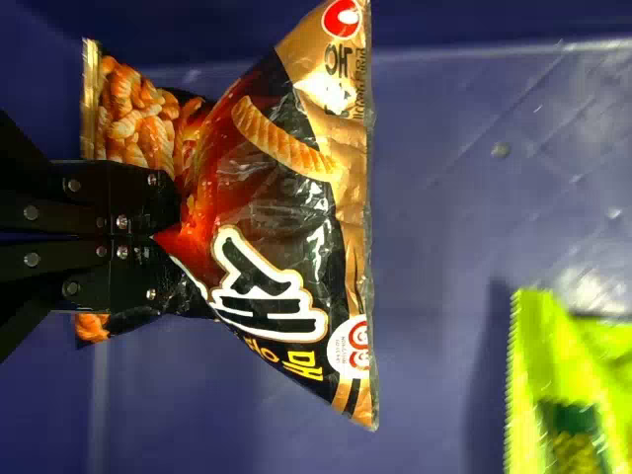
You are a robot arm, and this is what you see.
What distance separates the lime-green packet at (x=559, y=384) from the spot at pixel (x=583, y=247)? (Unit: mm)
74 mm.
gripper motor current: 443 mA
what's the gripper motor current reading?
443 mA
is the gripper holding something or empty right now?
It's closed on something, pinching it in the middle.
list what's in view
gripper, black and orange snack bag, lime-green packet, blue surface
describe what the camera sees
A black gripper pinches a shiny black and orange snack bag over a blue surface, with part of a lime-green packet at the right edge.
